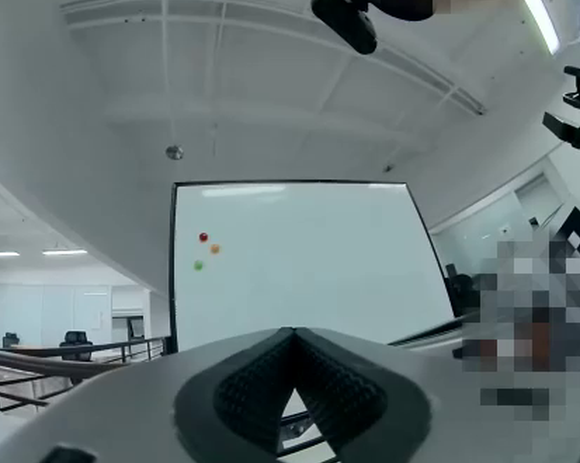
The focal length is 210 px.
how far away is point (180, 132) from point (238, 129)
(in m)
Straight line: 0.780 meters.
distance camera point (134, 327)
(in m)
I'd say 4.405 meters.
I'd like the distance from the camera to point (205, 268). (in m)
I'd say 0.682 meters.
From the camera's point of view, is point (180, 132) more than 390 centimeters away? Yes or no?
no
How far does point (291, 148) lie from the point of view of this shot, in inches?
I'd estimate 125.2 inches.
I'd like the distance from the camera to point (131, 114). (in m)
Looks like 2.032 meters.
